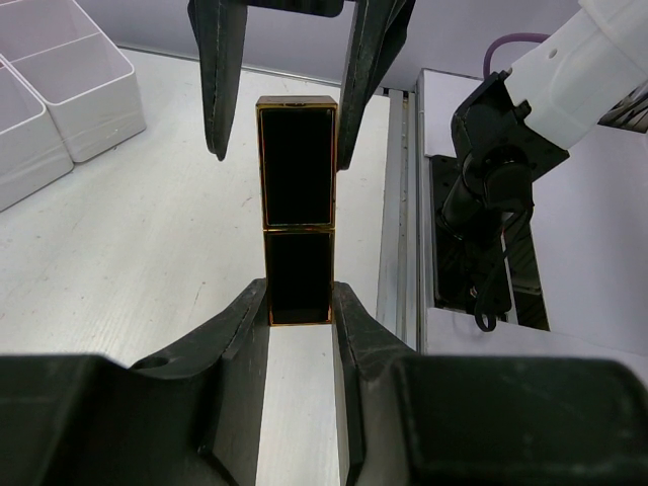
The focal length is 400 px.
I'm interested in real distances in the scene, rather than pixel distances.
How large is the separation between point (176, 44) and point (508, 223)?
526mm

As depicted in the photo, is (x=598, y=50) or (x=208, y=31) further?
(x=598, y=50)

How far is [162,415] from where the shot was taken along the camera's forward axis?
5.0 cm

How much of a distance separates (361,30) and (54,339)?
0.319m

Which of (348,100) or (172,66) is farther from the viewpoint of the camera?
(172,66)

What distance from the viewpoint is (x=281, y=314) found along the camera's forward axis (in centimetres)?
13.9

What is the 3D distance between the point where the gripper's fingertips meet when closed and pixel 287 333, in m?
0.191

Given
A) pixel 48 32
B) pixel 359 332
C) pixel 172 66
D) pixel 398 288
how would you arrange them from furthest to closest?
1. pixel 172 66
2. pixel 48 32
3. pixel 398 288
4. pixel 359 332

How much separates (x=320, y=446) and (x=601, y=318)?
0.980 feet

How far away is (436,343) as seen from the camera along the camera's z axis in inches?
13.32

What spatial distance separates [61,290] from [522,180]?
38.6cm

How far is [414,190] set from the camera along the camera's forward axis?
450 mm

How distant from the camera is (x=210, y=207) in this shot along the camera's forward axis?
1.312 feet

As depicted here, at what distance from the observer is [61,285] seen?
33.3 cm

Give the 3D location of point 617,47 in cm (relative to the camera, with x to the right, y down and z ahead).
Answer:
(18.6, -12.4, 24.3)

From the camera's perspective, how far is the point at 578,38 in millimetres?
258

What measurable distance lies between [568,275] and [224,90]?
1.359ft

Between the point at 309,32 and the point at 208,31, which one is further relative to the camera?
the point at 309,32

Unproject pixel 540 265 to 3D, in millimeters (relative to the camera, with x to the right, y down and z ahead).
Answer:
(234, 20, 412)

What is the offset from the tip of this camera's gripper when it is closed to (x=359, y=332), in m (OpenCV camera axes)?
(0.016, 0.004, -0.055)

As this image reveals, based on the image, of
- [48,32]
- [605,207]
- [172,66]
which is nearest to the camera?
[48,32]

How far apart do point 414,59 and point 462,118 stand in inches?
11.33

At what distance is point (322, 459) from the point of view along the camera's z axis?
28.0 cm

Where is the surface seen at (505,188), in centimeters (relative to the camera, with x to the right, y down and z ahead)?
(15.0, -4.6, 31.4)

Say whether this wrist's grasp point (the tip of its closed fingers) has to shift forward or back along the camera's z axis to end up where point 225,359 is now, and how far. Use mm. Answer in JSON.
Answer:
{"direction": "back", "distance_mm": 73}

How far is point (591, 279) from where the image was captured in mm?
406

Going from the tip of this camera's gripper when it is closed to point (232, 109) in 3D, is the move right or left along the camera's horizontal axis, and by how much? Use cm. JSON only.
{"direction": "left", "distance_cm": 2.1}
